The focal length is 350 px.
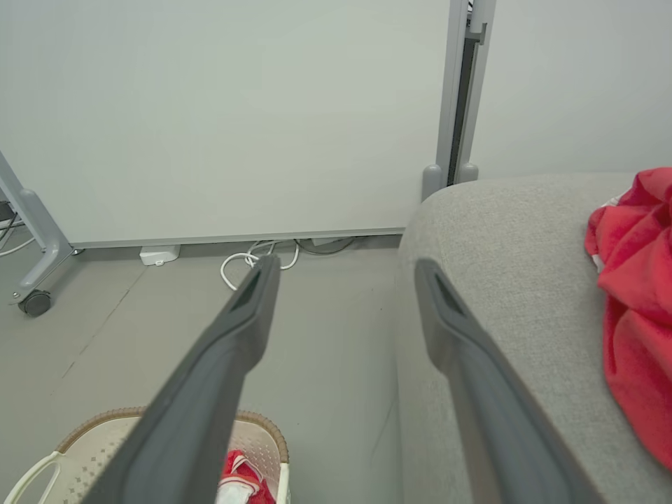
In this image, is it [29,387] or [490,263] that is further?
[29,387]

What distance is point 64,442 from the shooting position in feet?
1.35

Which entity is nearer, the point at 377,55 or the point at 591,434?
the point at 591,434

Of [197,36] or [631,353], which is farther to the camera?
[197,36]

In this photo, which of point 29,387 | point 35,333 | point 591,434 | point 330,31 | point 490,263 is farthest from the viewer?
point 35,333

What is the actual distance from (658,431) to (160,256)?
39.72 inches

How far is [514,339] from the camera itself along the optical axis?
0.25 m

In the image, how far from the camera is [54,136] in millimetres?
729

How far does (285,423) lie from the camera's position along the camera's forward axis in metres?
0.57

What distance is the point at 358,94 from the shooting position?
2.132 ft

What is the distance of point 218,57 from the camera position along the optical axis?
620mm

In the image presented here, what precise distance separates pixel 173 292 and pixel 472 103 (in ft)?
2.59

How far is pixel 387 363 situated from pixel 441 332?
598 millimetres

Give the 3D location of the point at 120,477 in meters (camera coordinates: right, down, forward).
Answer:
(-0.034, 0.035, 0.053)

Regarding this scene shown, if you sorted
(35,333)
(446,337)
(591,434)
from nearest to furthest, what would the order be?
1. (446,337)
2. (591,434)
3. (35,333)

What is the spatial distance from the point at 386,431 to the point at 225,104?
663 millimetres

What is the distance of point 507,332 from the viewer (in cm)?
25.3

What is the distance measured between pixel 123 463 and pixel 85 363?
82.9cm

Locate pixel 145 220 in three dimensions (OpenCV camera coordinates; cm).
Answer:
(-47.3, -8.0, 86.2)

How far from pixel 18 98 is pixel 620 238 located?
101.3 centimetres

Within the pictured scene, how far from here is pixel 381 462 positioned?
0.51 meters

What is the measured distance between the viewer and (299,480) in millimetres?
503

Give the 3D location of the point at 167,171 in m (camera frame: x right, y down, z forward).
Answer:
(-0.377, -0.180, 0.773)
